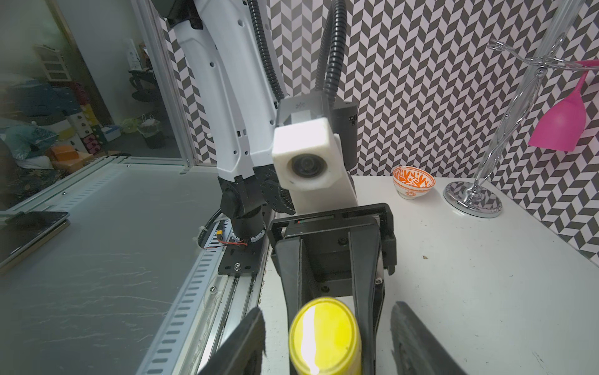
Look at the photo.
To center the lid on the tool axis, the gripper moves 0.3 cm right and 0.3 cm down.
